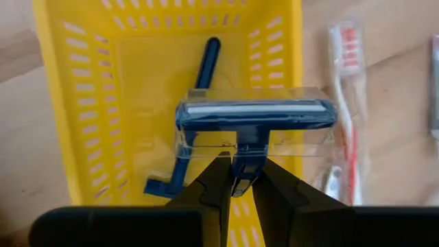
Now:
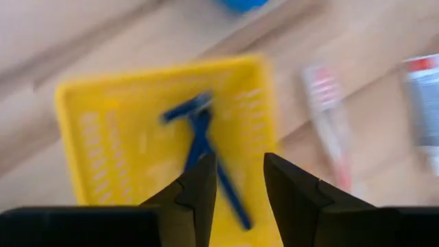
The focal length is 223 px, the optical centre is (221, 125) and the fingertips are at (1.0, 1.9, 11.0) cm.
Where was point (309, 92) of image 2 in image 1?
[332, 52]
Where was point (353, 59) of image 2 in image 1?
[385, 24]
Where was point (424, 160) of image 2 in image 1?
[433, 144]
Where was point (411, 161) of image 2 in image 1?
[420, 144]
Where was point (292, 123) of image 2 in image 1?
[312, 81]
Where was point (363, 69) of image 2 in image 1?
[394, 36]
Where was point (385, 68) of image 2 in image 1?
[415, 40]
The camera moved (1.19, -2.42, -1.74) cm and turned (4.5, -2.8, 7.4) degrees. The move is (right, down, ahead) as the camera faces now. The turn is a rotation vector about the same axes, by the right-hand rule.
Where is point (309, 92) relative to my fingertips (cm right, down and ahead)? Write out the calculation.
Match in image 1: (332, 52)
Lens distortion: small
Without the rotation = (332, 52) rotated by (-4.5, 2.8, -7.4) degrees = (334, 55)
Disparity in y = 55 - 92 = -37 px
Pixels from centre = 55 - 125 = -70 px
Depth = (focal length * move down - pixels from centre * move ahead) / disparity = (223 * (-2.42) - (-70) * (-1.74)) / (-37) = (-539.66 - 121.8) / (-37) = -661.46 / (-37) = 17.9 cm
Right of the camera = (x - centre x) * depth / focal length = (309 - 221) * 17.9 / 223 = 7.1 cm
Down from the camera = (y - centre y) * depth / focal length = (92 - 125) * 17.9 / 223 = -2.6 cm
From the fingertips = (right, down, depth) - fingertips = (7.1, -2.6, 17.9) - (1.0, 1.9, 11.0) = (6.1, -4.5, 6.9) cm
Would the fingertips close on that exact spot? no
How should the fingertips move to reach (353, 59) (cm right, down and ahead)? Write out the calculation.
Match in image 1: (385, 24)
Lens distortion: small
Without the rotation = (385, 24) rotated by (-4.5, 2.8, -7.4) degrees = (383, 21)
Disparity in y = 21 - 59 = -38 px
Pixels from centre = 21 - 125 = -104 px
Depth = (focal length * move down - pixels from centre * move ahead) / disparity = (223 * (-2.42) - (-104) * (-1.74)) / (-38) = (-539.66 - 180.96) / (-38) = -720.62 / (-38) = 19.0 cm
Right of the camera ≈ 11.4 cm
Down from the camera ≈ -5.7 cm
From the fingertips = (right, down, depth) - fingertips = (11.4, -5.7, 19.0) - (1.0, 1.9, 11.0) = (10.4, -7.6, 8.0) cm
Would the fingertips close on that exact spot? no
